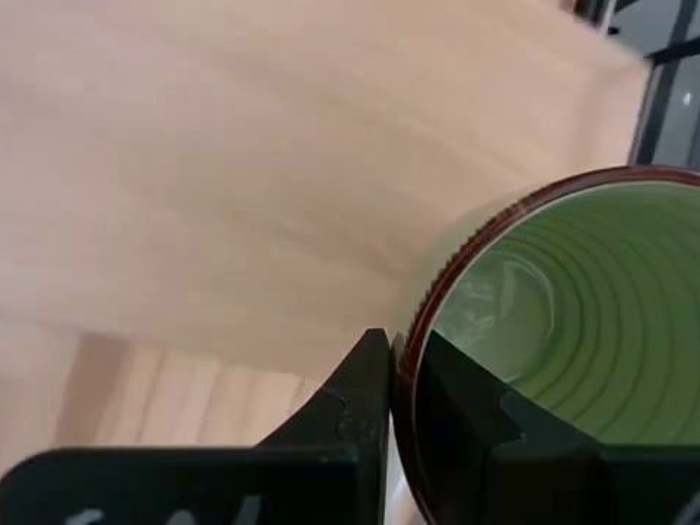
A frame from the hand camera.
point (336,295) depth (from camera) (cm):
19.5
nearer to lens (point (288,293) / the green mug located at (626,336)):
green mug located at (626,336)
